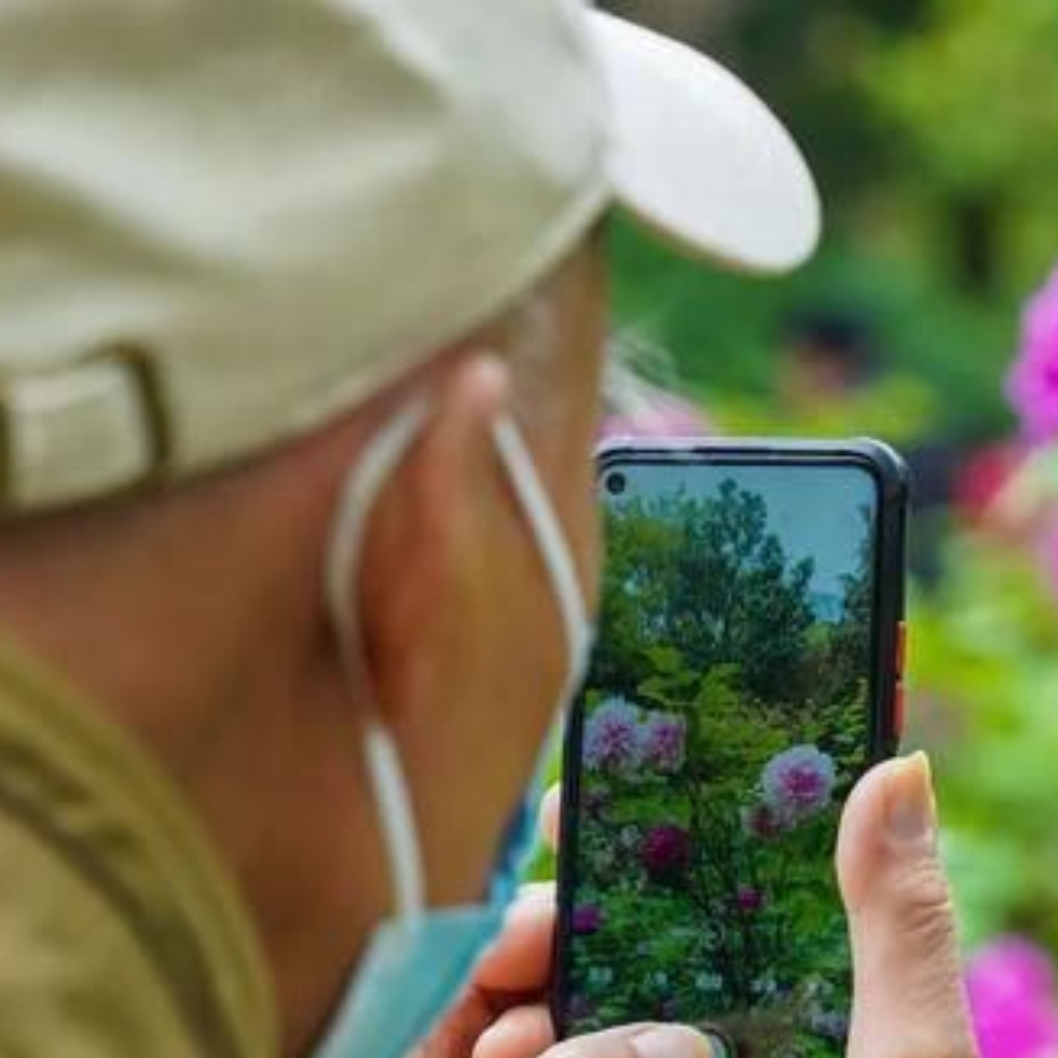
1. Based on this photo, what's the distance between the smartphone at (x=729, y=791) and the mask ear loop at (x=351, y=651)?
11.2 in.
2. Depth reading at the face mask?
32.2 in.
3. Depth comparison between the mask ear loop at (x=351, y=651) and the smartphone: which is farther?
The smartphone.
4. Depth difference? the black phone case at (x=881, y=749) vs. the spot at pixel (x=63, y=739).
11.8 in.
